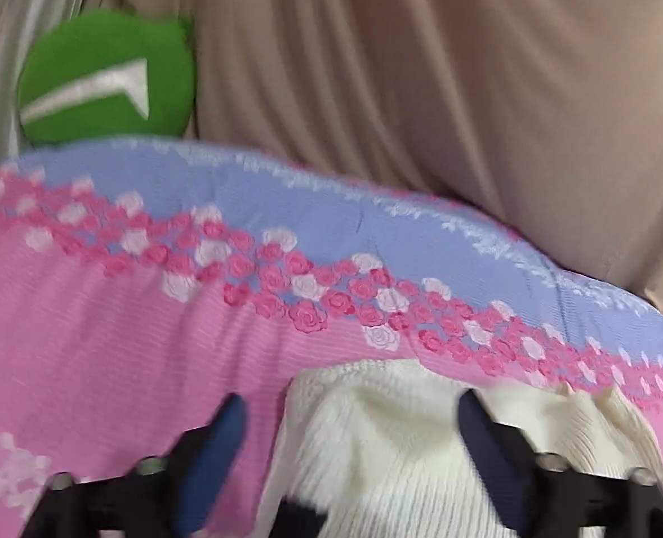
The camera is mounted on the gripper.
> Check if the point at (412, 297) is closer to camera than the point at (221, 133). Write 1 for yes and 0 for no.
1
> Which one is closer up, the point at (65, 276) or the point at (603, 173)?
The point at (65, 276)
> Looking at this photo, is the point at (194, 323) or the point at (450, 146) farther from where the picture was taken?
The point at (450, 146)
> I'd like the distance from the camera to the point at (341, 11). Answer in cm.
41.9 cm
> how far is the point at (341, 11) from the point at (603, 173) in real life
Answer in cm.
51.3 cm
